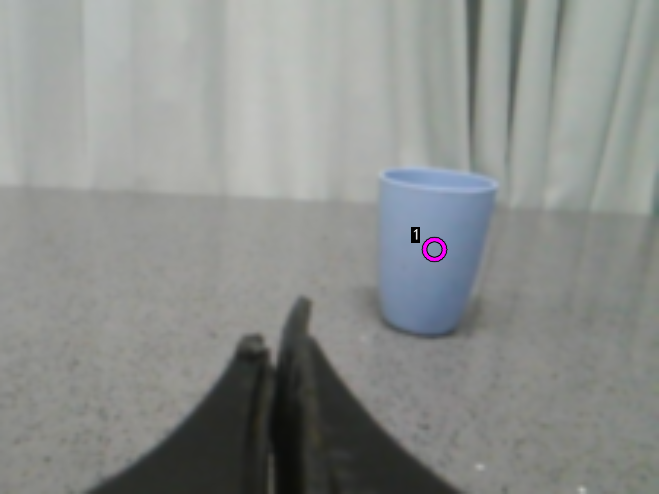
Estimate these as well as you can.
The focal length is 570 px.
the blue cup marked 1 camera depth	37.1 centimeters
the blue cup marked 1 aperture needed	6.9 centimeters
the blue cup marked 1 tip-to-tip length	12.2 centimeters
